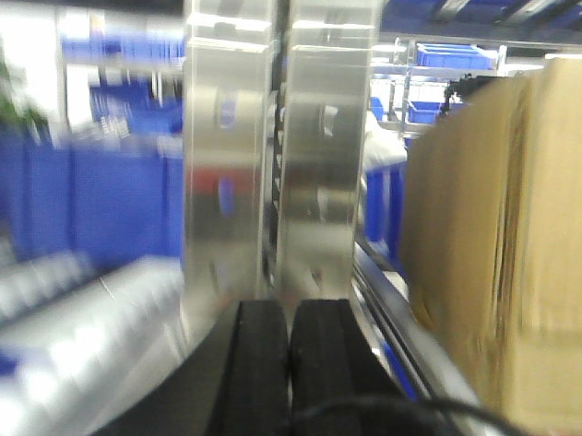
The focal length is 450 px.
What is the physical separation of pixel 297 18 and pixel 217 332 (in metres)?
0.208

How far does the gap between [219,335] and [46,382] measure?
0.266 meters

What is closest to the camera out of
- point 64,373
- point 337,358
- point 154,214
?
point 337,358

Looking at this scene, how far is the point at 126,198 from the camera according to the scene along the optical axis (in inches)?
25.77

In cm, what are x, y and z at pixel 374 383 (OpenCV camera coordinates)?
(1.4, 2.8, 7.9)

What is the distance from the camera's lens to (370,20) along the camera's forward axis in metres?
0.258

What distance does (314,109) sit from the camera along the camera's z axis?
26.7cm

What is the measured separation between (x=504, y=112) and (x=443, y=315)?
0.553 feet

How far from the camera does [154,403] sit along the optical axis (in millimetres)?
74

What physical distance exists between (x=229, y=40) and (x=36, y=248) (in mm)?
557

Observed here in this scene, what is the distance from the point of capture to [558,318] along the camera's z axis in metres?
0.262

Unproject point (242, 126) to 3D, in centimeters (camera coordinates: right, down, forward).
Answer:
(-2.9, -5.4, 26.8)

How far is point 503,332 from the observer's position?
277mm

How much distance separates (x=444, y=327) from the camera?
0.366 metres

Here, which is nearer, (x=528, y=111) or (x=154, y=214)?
(x=528, y=111)

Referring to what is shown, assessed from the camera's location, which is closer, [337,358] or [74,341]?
[337,358]

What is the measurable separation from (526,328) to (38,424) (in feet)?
0.942

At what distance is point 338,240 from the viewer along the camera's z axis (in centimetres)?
30.4

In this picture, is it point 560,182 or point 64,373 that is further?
point 64,373

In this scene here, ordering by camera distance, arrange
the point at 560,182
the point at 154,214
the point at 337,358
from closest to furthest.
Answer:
1. the point at 337,358
2. the point at 560,182
3. the point at 154,214

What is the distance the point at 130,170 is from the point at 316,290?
43.4 cm

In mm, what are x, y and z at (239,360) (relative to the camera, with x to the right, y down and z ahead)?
(-10, 27, 87)

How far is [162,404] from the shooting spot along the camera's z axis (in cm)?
7.3
